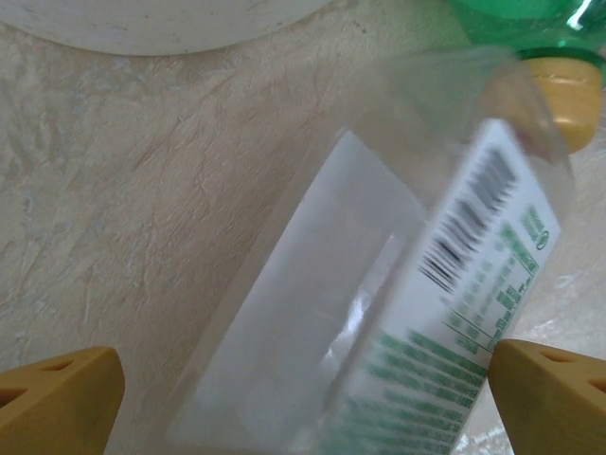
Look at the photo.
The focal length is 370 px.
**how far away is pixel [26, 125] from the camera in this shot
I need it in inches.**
Somewhere near 4.9 inches.

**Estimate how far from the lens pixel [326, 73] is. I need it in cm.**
Pixel [326, 73] sits about 13.1 centimeters away.

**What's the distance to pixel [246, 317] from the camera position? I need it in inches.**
Depth: 4.8 inches.

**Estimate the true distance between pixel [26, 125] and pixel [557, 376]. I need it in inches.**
Close to 6.5 inches.

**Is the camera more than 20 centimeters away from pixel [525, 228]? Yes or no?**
No

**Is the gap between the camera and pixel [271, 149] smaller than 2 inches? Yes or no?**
No

